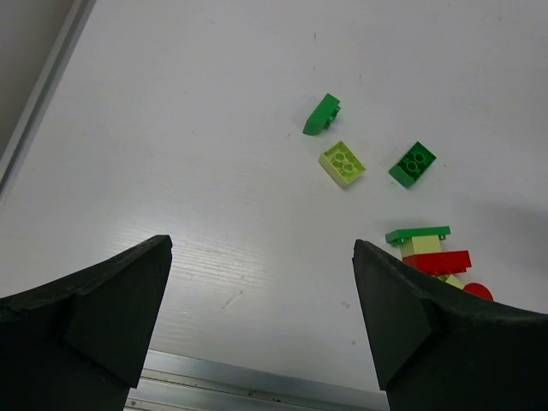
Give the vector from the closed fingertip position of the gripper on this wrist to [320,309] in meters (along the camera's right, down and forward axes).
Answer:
(0.057, 0.093, 0.217)

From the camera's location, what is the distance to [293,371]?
34.7 centimetres

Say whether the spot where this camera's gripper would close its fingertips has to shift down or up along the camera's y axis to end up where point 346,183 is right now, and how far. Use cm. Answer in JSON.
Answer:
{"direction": "up", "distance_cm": 4.5}

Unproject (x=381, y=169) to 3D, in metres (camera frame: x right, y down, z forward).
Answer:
(0.134, -0.048, 0.419)

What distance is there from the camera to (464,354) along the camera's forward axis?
0.208ft

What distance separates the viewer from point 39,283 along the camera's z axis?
0.345 m

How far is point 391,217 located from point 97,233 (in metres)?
0.336

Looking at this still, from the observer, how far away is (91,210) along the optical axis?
370mm

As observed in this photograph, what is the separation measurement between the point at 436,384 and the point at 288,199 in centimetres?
32.5

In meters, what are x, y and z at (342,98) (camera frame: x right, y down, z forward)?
(0.089, -0.144, 0.441)

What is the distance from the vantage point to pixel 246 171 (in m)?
0.400

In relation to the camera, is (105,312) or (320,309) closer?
(105,312)

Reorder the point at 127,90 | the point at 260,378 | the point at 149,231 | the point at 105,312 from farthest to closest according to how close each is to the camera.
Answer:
the point at 127,90 > the point at 149,231 > the point at 260,378 > the point at 105,312

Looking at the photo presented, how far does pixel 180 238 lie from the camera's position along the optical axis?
1.218 ft

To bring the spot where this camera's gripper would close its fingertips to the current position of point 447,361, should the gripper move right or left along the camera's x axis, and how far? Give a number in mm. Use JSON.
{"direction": "right", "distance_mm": 42}

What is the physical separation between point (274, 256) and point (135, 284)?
0.268 metres

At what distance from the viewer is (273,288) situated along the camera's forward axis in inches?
14.46

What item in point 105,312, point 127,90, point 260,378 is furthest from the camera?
point 127,90

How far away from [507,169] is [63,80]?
57.6cm

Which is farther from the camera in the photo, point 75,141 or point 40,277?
point 75,141

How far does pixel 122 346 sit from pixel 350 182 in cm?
32.1

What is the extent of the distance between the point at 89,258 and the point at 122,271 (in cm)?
29.6

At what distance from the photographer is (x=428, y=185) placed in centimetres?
42.0

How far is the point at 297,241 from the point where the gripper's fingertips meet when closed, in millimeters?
238

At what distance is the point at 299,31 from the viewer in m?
0.464

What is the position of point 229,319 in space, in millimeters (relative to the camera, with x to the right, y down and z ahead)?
(-47, 117, 354)

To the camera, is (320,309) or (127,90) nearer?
(320,309)
